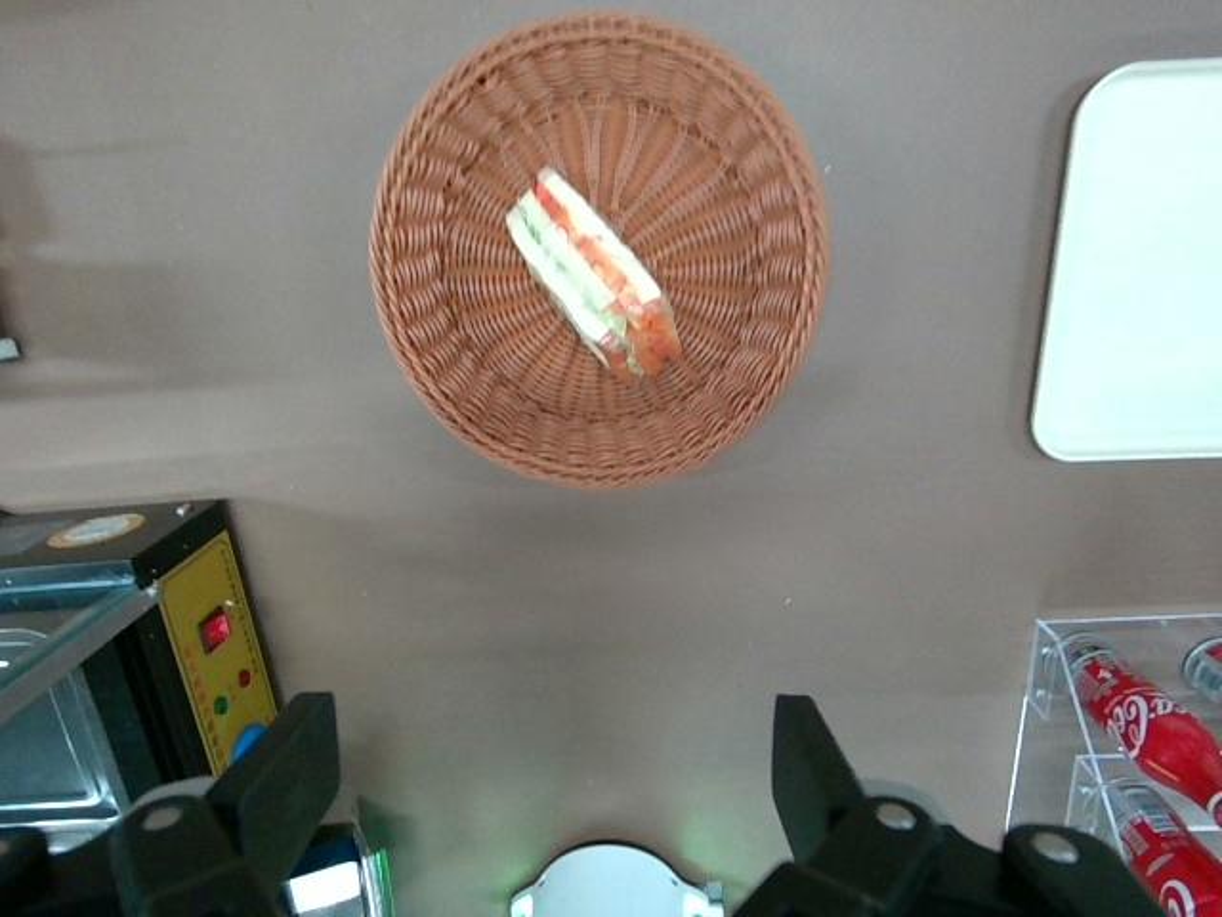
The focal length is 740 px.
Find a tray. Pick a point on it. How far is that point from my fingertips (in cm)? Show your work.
Where the fingertips would meet: at (561, 705), depth ≈ 16.3 cm
Tray: at (1144, 268), depth ≈ 51.2 cm
Forward = object depth − fingertip depth = 51.2 − 16.3 = 34.9 cm
Right of the fingertips ≈ 38.0 cm
Down from the fingertips ≈ -19.2 cm
Distance = √(forward² + right² + down²) = √(34.9² + 38.0² + (-19.2)²) = 55.1 cm
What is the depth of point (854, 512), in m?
0.580
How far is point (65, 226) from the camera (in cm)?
52.9
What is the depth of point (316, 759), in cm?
13.9
